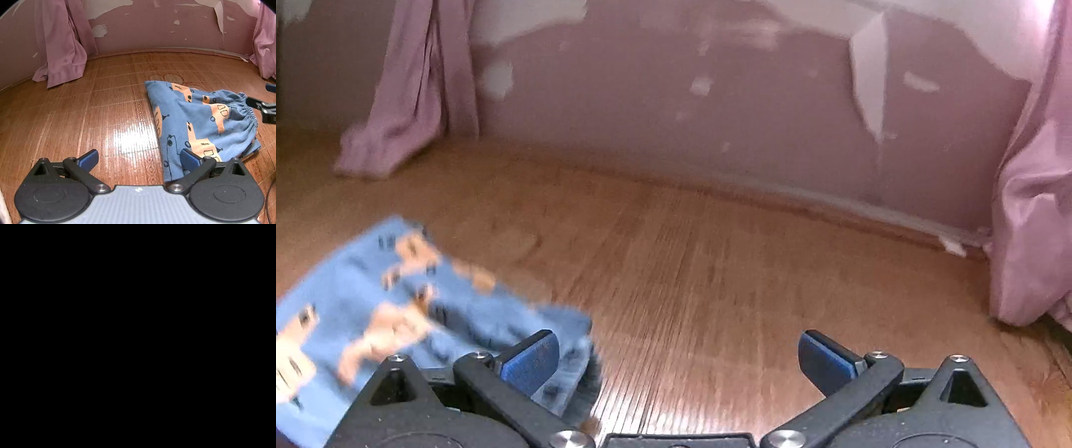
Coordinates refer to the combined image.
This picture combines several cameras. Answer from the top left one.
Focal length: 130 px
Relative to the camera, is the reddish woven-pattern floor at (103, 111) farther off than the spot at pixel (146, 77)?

No.

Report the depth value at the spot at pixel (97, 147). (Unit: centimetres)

19.0 cm.

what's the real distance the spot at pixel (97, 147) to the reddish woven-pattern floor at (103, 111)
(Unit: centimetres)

7.9 cm.

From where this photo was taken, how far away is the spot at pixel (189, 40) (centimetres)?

50.5 cm.

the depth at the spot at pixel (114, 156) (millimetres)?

180 mm.

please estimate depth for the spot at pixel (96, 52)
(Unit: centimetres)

46.1 cm.

